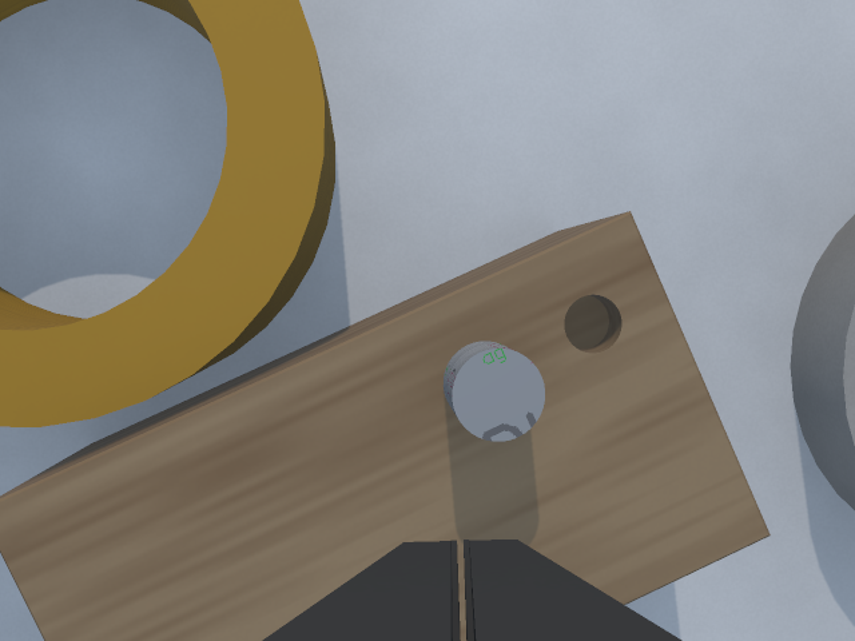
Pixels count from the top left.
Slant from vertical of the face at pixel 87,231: 90°
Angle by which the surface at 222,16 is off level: 0°
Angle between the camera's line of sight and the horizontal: 85°
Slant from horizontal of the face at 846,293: 90°
